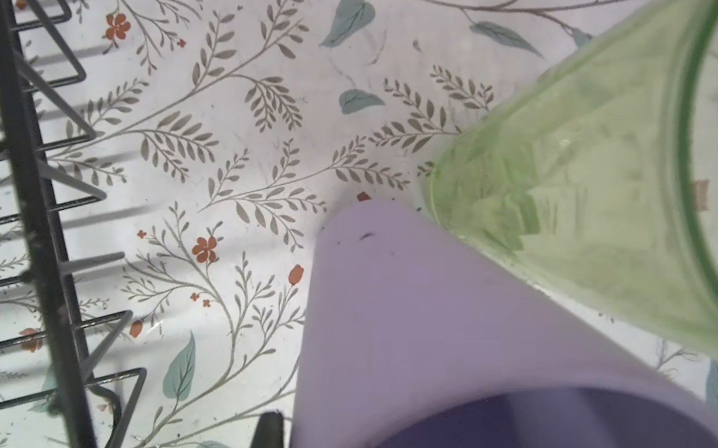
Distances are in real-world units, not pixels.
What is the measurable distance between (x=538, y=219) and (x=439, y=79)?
0.12m

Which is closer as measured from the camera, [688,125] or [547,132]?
[688,125]

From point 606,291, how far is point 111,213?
7.74 inches

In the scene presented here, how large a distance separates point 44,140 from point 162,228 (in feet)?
0.24

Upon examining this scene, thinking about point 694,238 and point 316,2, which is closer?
point 694,238

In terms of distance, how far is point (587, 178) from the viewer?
0.09m

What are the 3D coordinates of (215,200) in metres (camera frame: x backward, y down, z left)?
(-0.187, -0.011, 0.073)

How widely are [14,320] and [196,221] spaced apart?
103mm

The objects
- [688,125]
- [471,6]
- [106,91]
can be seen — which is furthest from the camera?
[471,6]

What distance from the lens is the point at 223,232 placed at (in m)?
0.19

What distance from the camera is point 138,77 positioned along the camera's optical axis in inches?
6.97

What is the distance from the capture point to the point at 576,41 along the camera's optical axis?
223 mm

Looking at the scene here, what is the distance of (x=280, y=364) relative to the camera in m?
0.20

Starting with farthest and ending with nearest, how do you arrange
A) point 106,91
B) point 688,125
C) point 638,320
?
point 106,91
point 638,320
point 688,125

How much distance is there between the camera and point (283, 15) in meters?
0.19

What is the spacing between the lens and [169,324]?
0.18 meters

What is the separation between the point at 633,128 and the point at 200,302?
17.7cm

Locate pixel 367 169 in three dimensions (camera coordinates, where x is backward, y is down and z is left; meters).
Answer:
(-0.202, -0.026, -0.003)

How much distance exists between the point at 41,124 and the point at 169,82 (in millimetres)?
67

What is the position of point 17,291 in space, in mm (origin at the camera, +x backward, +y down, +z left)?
(-168, 32, 172)

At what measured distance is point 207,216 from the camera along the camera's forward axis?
0.19 m

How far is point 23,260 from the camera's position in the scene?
0.551 ft

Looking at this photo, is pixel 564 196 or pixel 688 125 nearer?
pixel 688 125
